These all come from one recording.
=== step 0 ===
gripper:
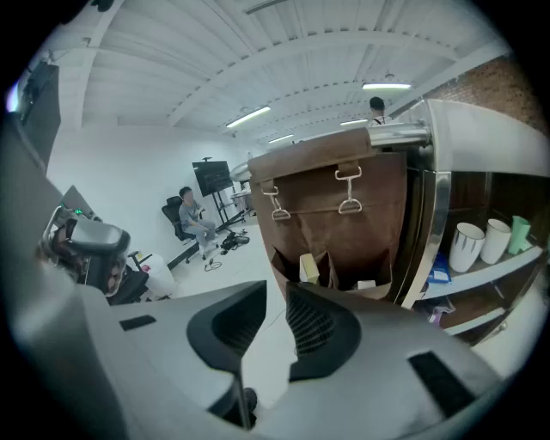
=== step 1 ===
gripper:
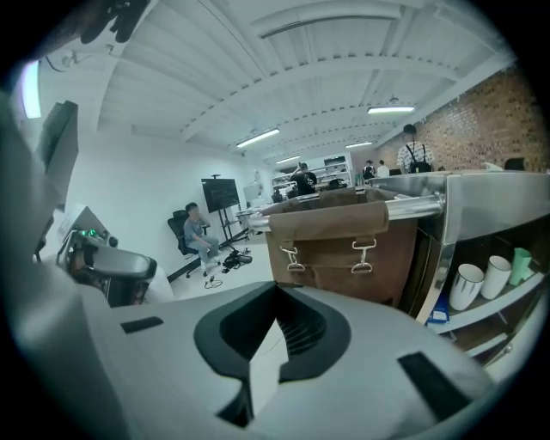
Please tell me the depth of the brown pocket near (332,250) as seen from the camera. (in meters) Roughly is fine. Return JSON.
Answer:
{"answer_m": 0.2}
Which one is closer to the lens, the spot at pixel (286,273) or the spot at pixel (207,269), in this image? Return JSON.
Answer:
{"answer": "spot at pixel (286,273)"}
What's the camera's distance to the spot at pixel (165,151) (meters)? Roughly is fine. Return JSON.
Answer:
{"answer_m": 2.0}
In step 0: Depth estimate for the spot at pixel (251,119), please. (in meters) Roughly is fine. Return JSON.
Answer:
{"answer_m": 3.2}
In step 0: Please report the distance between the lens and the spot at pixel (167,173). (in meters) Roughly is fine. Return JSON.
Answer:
{"answer_m": 2.0}
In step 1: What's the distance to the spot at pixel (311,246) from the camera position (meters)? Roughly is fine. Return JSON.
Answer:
{"answer_m": 0.2}
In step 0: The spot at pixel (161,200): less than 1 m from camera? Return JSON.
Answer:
{"answer": false}
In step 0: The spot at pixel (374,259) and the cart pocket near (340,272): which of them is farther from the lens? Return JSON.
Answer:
{"answer": "cart pocket near (340,272)"}
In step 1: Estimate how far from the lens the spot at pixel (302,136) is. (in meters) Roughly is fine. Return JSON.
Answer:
{"answer_m": 3.7}
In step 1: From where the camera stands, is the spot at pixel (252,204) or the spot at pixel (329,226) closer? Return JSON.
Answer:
{"answer": "spot at pixel (329,226)"}
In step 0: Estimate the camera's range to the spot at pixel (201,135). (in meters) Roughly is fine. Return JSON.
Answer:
{"answer_m": 2.8}
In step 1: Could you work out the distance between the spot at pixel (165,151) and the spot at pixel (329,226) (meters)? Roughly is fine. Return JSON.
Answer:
{"answer_m": 3.3}
